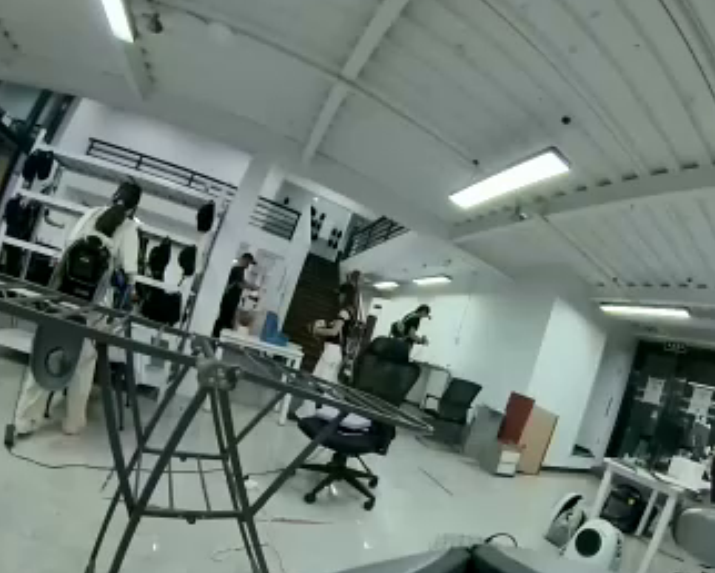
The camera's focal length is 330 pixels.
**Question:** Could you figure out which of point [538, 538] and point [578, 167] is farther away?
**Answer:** Of point [538, 538] and point [578, 167], the one with the larger depth is point [578, 167].

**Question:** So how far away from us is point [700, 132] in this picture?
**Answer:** The z-distance from the camera to point [700, 132] is 1.35 m.

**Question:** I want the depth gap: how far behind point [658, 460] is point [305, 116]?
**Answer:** How much farther point [305, 116] is than point [658, 460] from the camera: 1.89 m.

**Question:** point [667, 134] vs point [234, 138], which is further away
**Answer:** Between point [234, 138] and point [667, 134], the one that lies farther from the camera is point [234, 138].

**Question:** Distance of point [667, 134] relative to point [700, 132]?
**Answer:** Taking depth into account, point [700, 132] and point [667, 134] are 0.21 m apart.

